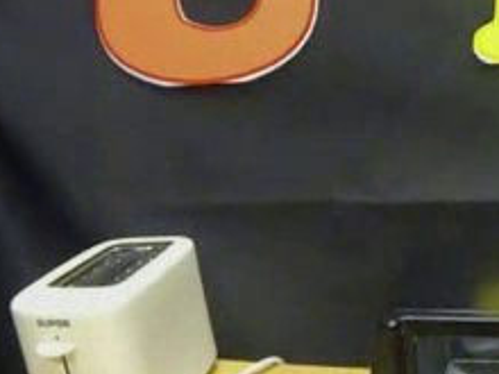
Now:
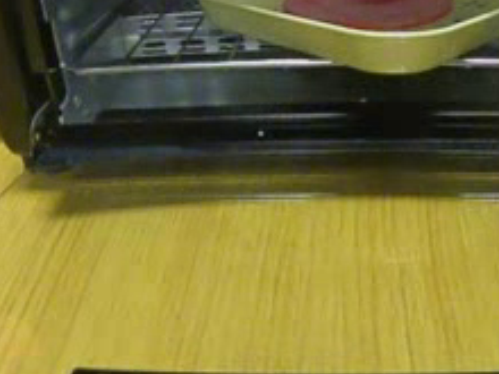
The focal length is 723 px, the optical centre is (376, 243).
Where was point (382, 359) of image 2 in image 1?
out of view
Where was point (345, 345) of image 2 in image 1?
out of view
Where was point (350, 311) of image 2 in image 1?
out of view
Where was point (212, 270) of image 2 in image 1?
out of view
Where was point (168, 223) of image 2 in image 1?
out of view
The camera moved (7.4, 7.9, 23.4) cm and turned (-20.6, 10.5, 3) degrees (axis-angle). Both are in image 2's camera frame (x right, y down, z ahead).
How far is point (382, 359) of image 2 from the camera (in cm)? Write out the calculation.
In image 1: out of view, so can't triangulate
Depth ≈ 21.9 cm
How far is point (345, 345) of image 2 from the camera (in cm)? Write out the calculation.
In image 1: out of view, so can't triangulate
Depth ≈ 22.5 cm
